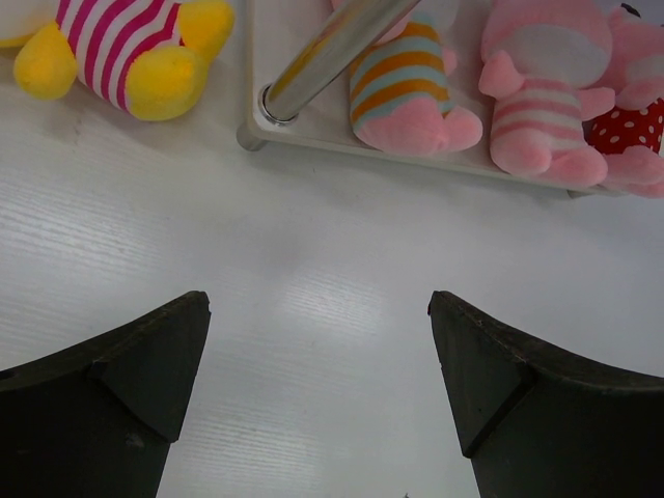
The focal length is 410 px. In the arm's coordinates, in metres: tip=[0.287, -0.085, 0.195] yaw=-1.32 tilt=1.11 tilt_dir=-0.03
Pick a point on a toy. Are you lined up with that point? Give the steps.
Toy: at (545, 47)
Going straight down, the gripper lands at: (208, 308)
Offset right in the picture: about 0.232 m
Offset up in the picture: about 0.212 m
Picture right, in the arm's axes = (cos(yaw), sin(yaw)) = (cos(-1.32), sin(-1.32)) = (0.248, -0.969)
Picture up, in the arm's axes = (-sin(yaw), cos(yaw)) = (0.969, 0.248)
Move = offset right * picture right + offset up * picture up = 0.232 * (0.248, -0.969) + 0.212 * (0.969, 0.248) = (0.263, -0.172) m
New position = tip + move = (0.287, -0.085) + (0.263, -0.172) = (0.550, -0.257) m
Distance to move = sqrt(0.263^2 + (-0.172)^2) = 0.314 m
Lined up (within 0.02 m)? 0.314 >= 0.02, so no
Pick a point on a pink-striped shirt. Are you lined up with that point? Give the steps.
Pink-striped shirt: at (107, 31)
Going straight down, the gripper lands at: (208, 308)
Offset right in the picture: about -0.080 m
Offset up in the picture: about 0.157 m
Picture right, in the arm's axes = (cos(yaw), sin(yaw)) = (cos(-1.32), sin(-1.32)) = (0.248, -0.969)
Picture up, in the arm's axes = (-sin(yaw), cos(yaw)) = (0.969, 0.248)
Move = offset right * picture right + offset up * picture up = -0.080 * (0.248, -0.969) + 0.157 * (0.969, 0.248) = (0.132, 0.116) m
New position = tip + move = (0.287, -0.085) + (0.132, 0.116) = (0.419, 0.031) m
Distance to move = sqrt(0.132^2 + 0.116^2) = 0.176 m
Lined up (within 0.02 m)? 0.176 >= 0.02, so no
